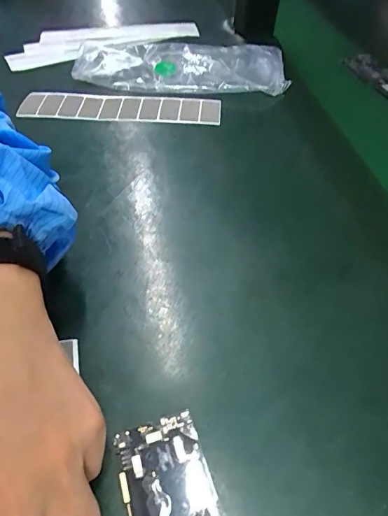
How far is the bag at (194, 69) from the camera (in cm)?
49.3
